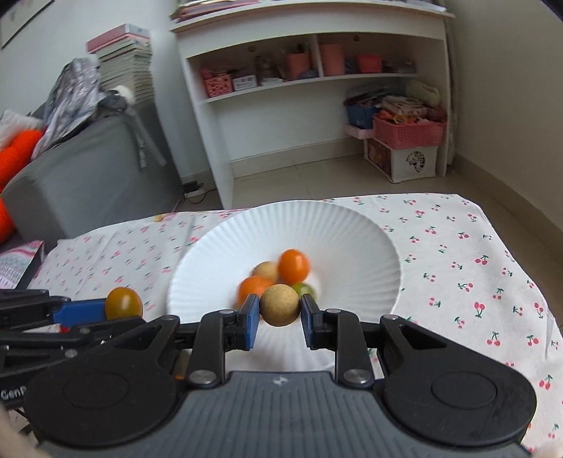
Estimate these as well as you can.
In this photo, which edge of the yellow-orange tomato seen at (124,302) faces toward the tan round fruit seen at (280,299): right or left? Right.
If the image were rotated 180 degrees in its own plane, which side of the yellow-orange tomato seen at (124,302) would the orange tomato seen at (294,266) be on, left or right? Left.
